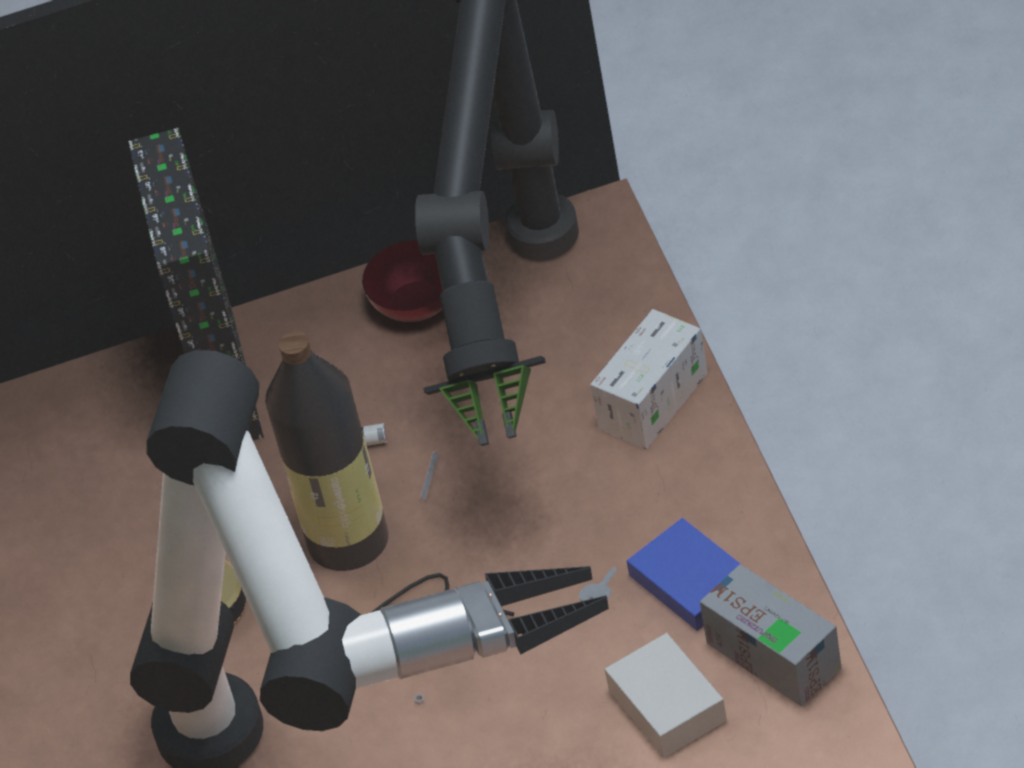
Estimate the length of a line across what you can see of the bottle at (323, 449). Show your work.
Actual size ≈ 8.8 cm
Opposite edges: (282, 462), (364, 438)
Size in pixels = √((364 − 282)² + (462 − 438)²) = 85 px
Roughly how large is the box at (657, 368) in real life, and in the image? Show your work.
Actual size ≈ 14.5 cm
Opposite edges: (606, 431), (692, 325)
Size in pixels = √((692 − 606)² + (431 − 325)²) = 136 px
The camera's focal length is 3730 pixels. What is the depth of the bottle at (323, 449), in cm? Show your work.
Depth = focal length × actual size ÷ size in pixels = 3730 × 8.8 ÷ 85 = 386.2 cm
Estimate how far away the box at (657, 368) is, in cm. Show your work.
Depth = focal length × actual size ÷ size in pixels = 3730 × 14.5 ÷ 136 = 397.7 cm
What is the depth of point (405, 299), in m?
4.162
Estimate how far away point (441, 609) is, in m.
3.435
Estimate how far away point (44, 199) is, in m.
4.120
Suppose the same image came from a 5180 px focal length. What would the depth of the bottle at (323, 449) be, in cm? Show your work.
Depth = focal length × actual size ÷ size in pixels = 5180 × 8.8 ÷ 85 = 536.3 cm
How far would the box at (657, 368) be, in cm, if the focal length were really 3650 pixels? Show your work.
Depth = focal length × actual size ÷ size in pixels = 3650 × 14.5 ÷ 136 = 389.2 cm
